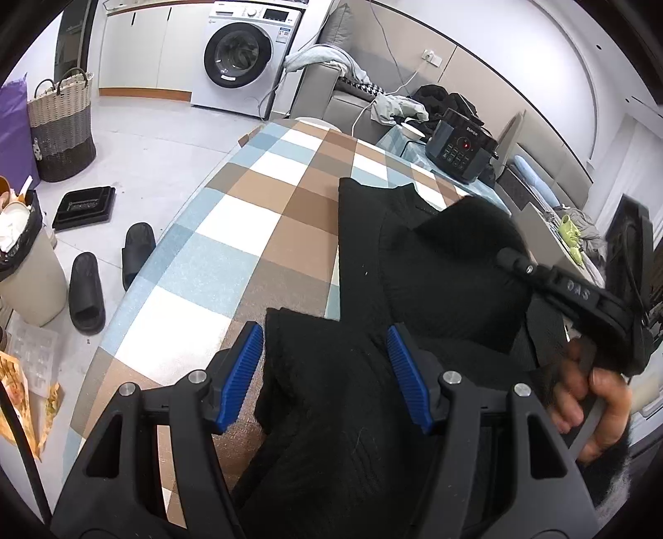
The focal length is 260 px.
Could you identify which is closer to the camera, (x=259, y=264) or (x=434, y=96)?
(x=259, y=264)

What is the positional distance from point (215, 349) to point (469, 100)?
3.239 meters

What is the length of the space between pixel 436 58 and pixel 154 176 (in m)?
2.734

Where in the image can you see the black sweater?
(435,265)

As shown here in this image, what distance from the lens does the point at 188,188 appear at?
1058 millimetres

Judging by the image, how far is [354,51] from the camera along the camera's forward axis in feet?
5.680

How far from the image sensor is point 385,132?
4.851 ft

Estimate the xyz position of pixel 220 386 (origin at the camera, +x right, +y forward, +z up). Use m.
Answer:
(-0.032, 0.070, -0.038)

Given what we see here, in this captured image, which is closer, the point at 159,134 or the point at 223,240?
the point at 223,240

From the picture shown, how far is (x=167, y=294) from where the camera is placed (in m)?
0.187

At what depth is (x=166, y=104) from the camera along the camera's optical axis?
1.562m

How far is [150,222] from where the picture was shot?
861mm

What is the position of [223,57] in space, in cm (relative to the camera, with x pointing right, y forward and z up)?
(-73.8, 133.1, 153.7)

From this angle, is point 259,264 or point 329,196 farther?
point 329,196

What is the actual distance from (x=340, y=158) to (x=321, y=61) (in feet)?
4.165

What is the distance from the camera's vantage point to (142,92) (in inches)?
60.41

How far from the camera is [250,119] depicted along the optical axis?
5.719 ft

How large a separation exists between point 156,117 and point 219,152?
2.589 ft

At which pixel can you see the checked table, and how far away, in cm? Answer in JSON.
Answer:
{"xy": [249, 232], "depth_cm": 26.1}
